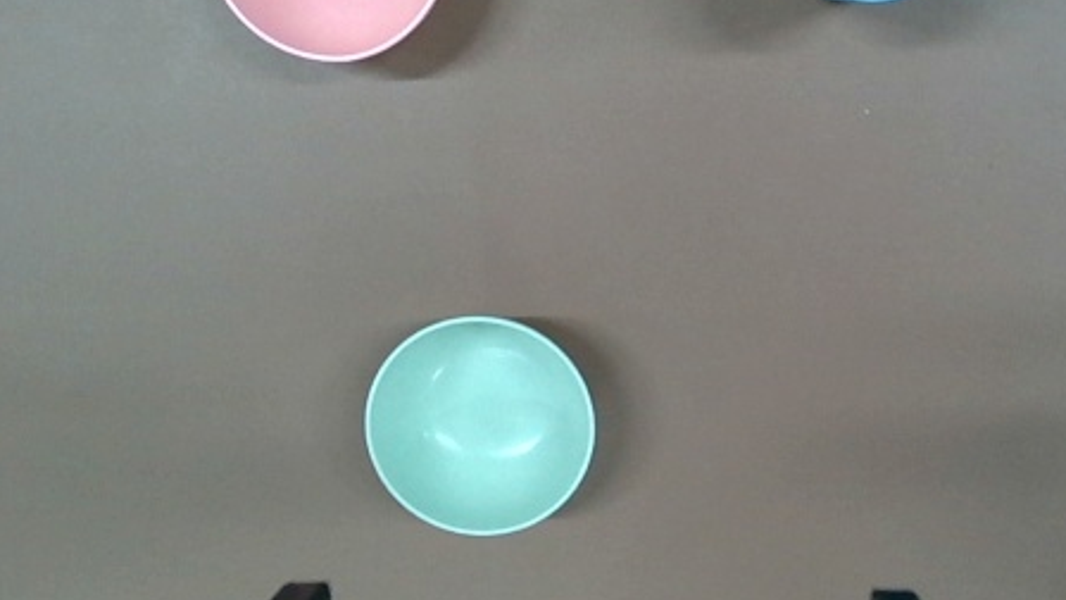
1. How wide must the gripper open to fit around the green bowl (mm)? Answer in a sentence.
Side to side, the width of the green bowl is about 136 mm.
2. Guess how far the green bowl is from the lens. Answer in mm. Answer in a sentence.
Looking through the camera, the green bowl is about 591 mm away.
